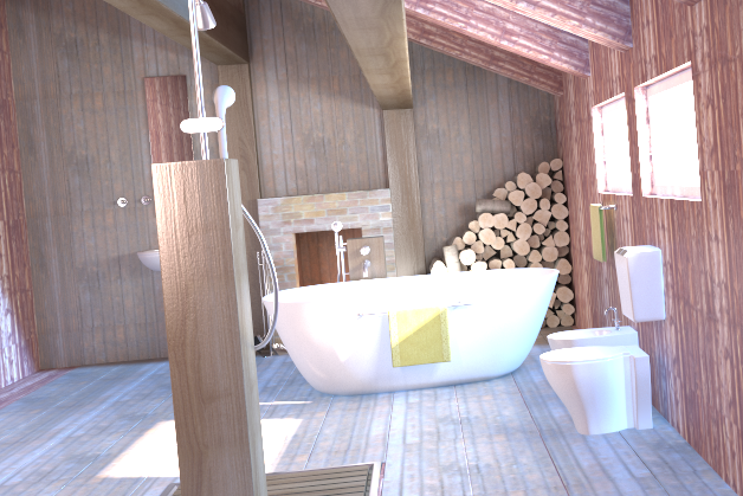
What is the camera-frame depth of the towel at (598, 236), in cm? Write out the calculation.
Edges: (597, 203), (600, 261)
Actual size parallel to the image plane ≈ 37.7 cm
Size in the image = √((600 − 597)² + (261 − 203)²) = 58 px
Focal length ≈ 1050 px
Depth = focal length × actual size / size in the image = 1050 × 37.7 / 58 = 682.5 cm
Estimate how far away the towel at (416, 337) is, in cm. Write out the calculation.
Edges: (390, 337), (449, 337)
Actual size parallel to the image plane ≈ 36.6 cm
Size in the image = 449 − 390 = 59 px
Depth = focal length × actual size / size in the image = 1050 × 36.6 / 59 = 651.4 cm
